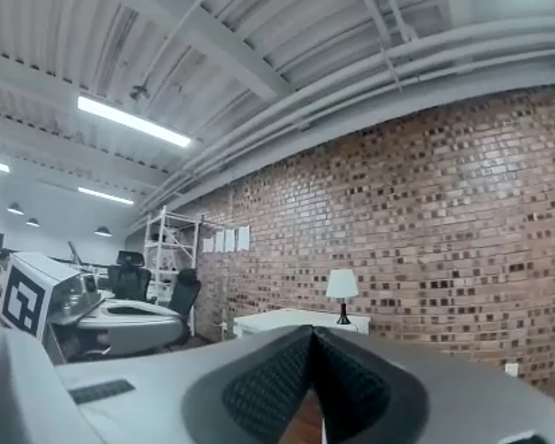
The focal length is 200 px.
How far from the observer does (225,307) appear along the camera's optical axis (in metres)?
2.425

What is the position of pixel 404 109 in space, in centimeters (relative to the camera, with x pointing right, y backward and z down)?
(99.4, -128.6, -92.9)

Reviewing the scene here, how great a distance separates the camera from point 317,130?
1.872 metres

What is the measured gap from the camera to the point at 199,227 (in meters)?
3.243

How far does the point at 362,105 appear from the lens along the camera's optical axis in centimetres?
155.3

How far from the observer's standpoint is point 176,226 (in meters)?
3.550

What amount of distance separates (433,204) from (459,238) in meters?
0.282

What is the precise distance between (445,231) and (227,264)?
2338 mm

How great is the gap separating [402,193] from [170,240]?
3.375 m

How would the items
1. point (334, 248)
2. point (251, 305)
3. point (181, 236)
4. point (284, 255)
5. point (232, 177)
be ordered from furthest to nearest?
point (181, 236), point (232, 177), point (251, 305), point (284, 255), point (334, 248)

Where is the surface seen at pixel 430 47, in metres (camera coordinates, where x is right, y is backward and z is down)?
(1.117, -0.959, -1.375)

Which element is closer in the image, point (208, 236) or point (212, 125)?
point (212, 125)

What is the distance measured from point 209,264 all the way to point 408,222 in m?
2.551

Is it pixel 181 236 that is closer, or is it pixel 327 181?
pixel 327 181

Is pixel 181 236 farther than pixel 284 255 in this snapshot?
Yes

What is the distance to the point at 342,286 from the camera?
1162 millimetres

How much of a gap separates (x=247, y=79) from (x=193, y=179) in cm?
203.4

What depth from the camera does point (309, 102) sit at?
187.2cm

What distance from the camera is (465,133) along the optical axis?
3.147ft

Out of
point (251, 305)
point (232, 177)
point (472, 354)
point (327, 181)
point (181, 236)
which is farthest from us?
point (181, 236)

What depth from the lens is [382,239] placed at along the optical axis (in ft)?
4.283

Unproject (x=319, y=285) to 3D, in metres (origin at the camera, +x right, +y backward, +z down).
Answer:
(0.340, -1.593, 0.526)

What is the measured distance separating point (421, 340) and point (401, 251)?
2.036 feet
